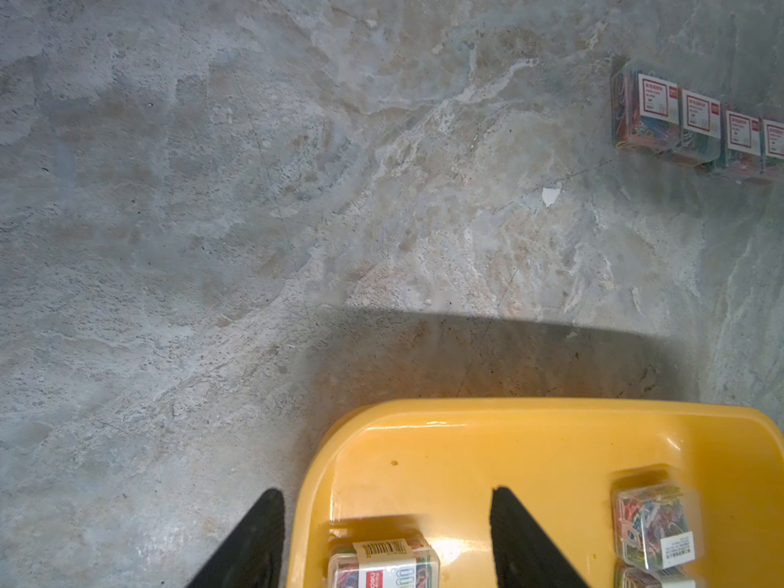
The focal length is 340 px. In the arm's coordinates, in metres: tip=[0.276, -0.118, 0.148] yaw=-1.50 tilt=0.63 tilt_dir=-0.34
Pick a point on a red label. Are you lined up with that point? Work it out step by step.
Red label: at (373, 577)
Spot straight below the gripper: (346, 436)
Gap right in the image ~ 0.023 m
Gap up in the image ~ -0.086 m
Image right, in the arm's axes = (cos(yaw), sin(yaw)) = (cos(-1.50), sin(-1.50)) = (0.071, -0.997)
Image up, in the arm's axes = (-sin(yaw), cos(yaw)) = (0.997, 0.071)
Move = gap right * image right + gap up * image up = 0.023 * (0.071, -0.997) + (-0.086) * (0.997, 0.071) = (-0.084, -0.029) m
Goal = tip + move = (0.276, -0.118) + (-0.084, -0.029) = (0.192, -0.147) m
Distance to move = sqrt((-0.084)**2 + (-0.029)**2) = 0.089 m
Lined up (within 0.02 m)? 0.089 >= 0.02, so no
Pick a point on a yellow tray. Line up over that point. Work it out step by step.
Yellow tray: at (417, 460)
Spot straight below the gripper: (346, 436)
Gap right in the image ~ 0.061 m
Gap up in the image ~ -0.035 m
Image right, in the arm's axes = (cos(yaw), sin(yaw)) = (cos(-1.50), sin(-1.50)) = (0.071, -0.997)
Image up, in the arm's axes = (-sin(yaw), cos(yaw)) = (0.997, 0.071)
Move = gap right * image right + gap up * image up = 0.061 * (0.071, -0.997) + (-0.035) * (0.997, 0.071) = (-0.031, -0.063) m
Goal = tip + move = (0.276, -0.118) + (-0.031, -0.063) = (0.245, -0.181) m
Distance to move = sqrt((-0.031)**2 + (-0.063)**2) = 0.070 m
Lined up before moving (within 0.02 m)? 0.070 >= 0.02, so no
